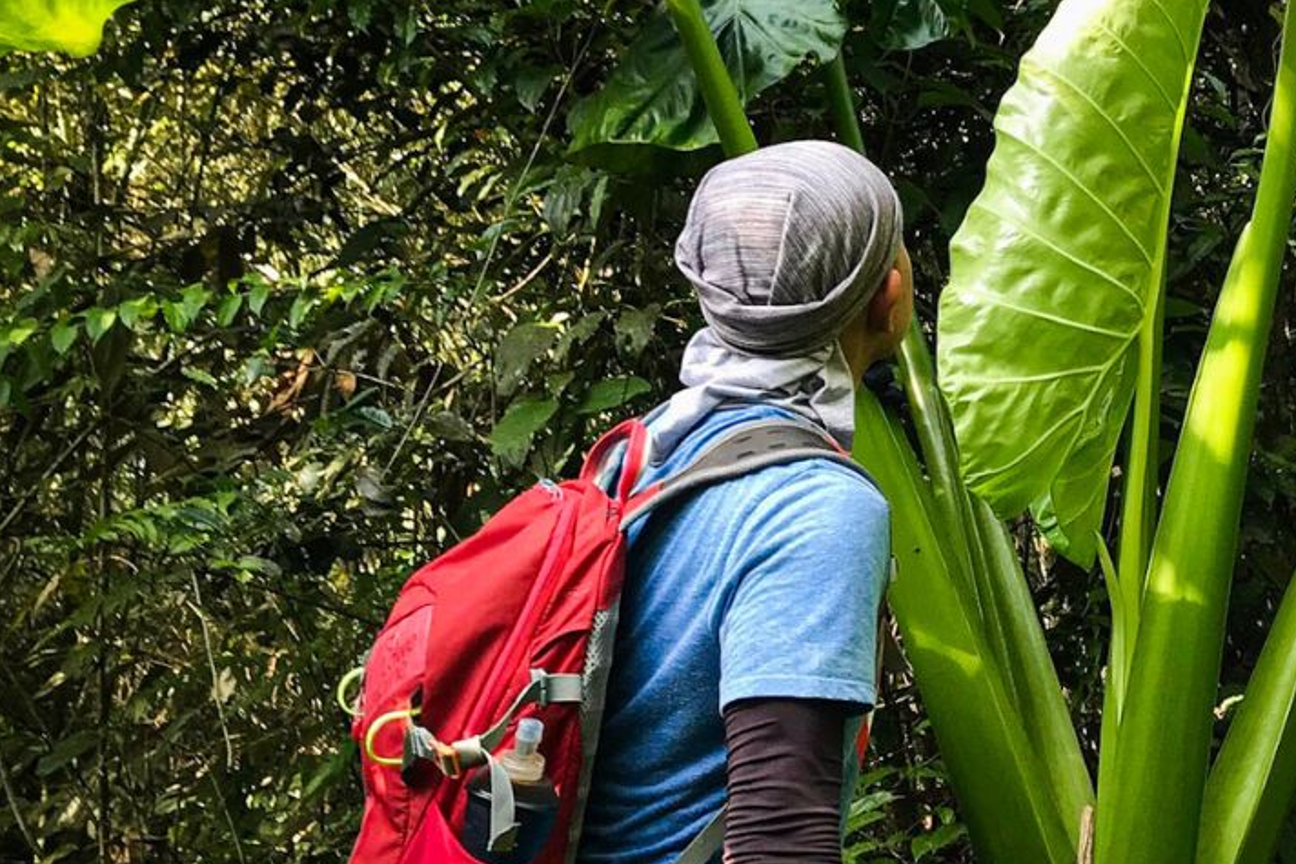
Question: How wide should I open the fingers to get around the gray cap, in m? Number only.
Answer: 0.18

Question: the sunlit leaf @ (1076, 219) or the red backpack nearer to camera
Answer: red backpack

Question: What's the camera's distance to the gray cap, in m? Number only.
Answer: 2.21

